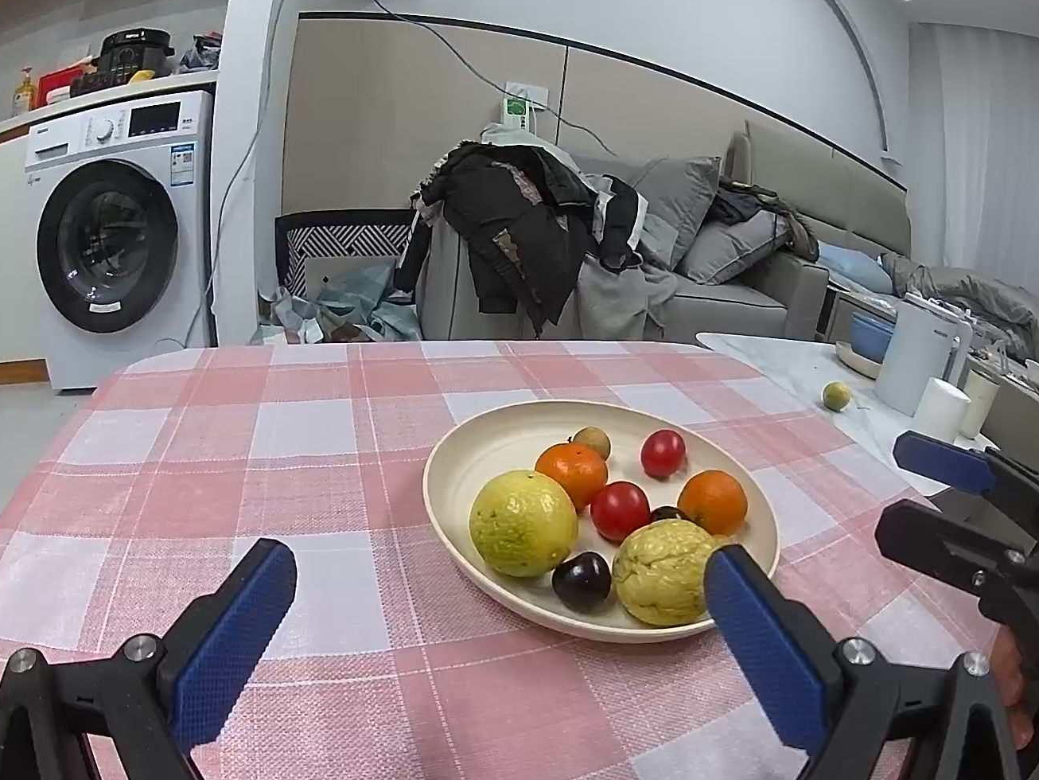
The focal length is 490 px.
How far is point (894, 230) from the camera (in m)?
2.369
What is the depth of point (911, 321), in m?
0.687
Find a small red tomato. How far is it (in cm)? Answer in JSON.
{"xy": [620, 508], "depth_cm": 23.7}
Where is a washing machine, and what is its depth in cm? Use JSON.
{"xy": [120, 177], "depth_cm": 85.3}
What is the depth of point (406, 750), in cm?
13.9
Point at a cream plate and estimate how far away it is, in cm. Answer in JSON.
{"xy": [504, 439], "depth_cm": 31.2}
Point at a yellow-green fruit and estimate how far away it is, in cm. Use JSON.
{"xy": [522, 522], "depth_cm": 19.8}
